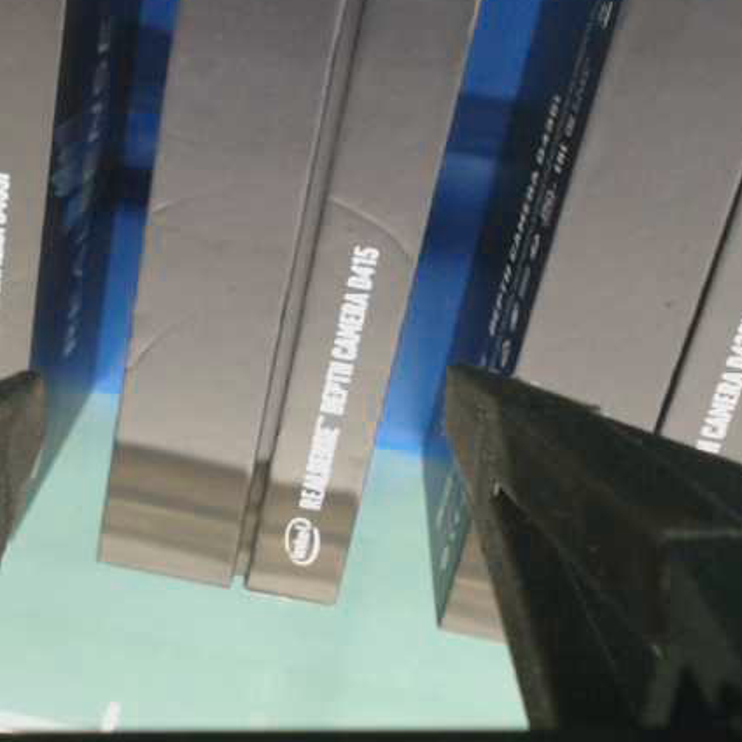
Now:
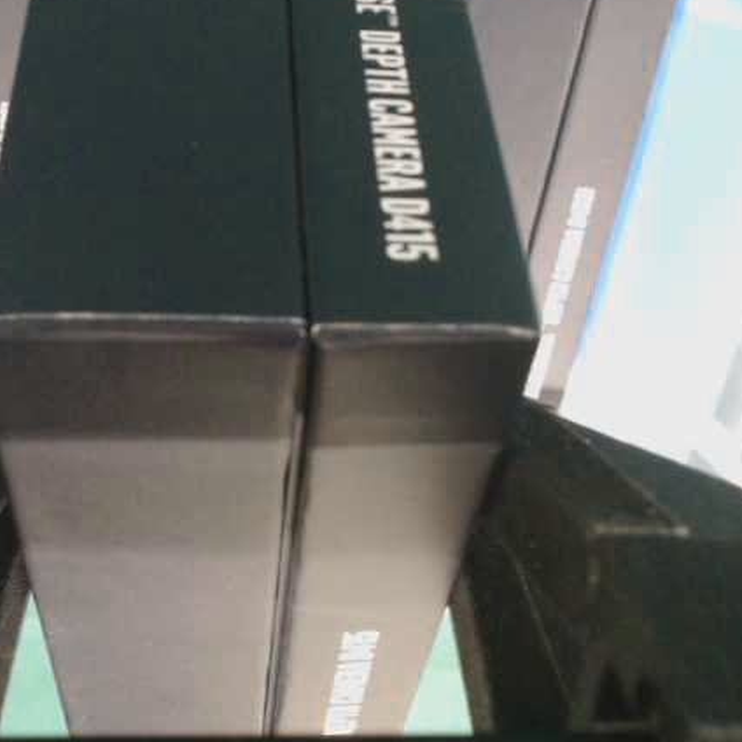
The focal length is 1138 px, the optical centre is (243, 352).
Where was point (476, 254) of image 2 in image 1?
out of view
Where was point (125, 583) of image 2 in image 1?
out of view
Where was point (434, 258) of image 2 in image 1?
out of view
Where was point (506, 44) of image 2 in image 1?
[656, 124]
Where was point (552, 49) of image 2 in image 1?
[719, 133]
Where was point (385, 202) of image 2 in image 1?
out of view
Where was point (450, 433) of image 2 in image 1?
moved
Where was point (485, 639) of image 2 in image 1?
on the gripper
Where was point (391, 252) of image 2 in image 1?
out of view
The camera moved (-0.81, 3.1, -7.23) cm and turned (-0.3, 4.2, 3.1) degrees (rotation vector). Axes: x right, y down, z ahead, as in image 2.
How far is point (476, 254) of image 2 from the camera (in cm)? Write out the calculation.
In image 1: out of view, so can't triangulate
Depth ≈ 9.7 cm
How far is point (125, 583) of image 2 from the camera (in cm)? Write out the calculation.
In image 1: out of view, so can't triangulate
Depth ≈ 12.5 cm
